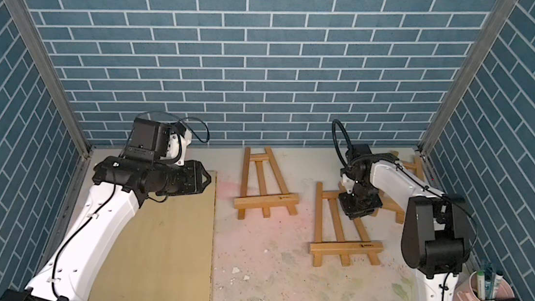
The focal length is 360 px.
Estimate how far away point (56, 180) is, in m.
1.099
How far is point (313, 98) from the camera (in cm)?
111.3
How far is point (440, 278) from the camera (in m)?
0.618
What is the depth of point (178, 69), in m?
1.036
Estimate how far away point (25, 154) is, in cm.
93.3
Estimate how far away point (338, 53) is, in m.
1.001
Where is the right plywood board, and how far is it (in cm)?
(161, 261), 94.0 cm
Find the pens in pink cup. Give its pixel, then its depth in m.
(489, 280), 0.824 m
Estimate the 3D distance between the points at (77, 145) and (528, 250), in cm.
131.8
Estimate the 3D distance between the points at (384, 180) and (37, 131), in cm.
90.7
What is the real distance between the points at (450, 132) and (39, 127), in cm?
124.2
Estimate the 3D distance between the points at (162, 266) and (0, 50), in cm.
64.9
